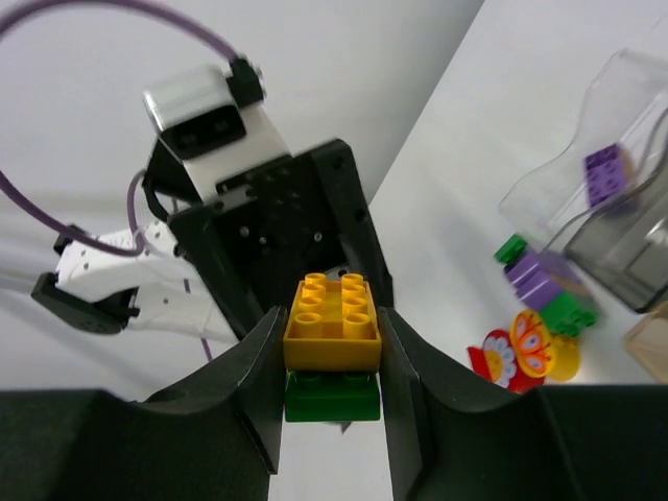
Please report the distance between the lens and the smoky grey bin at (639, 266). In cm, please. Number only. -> 33.1
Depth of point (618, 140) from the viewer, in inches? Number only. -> 14.8
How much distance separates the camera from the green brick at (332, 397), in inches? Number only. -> 4.9
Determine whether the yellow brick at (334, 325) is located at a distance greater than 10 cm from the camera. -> yes
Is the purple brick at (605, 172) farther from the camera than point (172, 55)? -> no
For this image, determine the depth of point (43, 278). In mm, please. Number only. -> 444
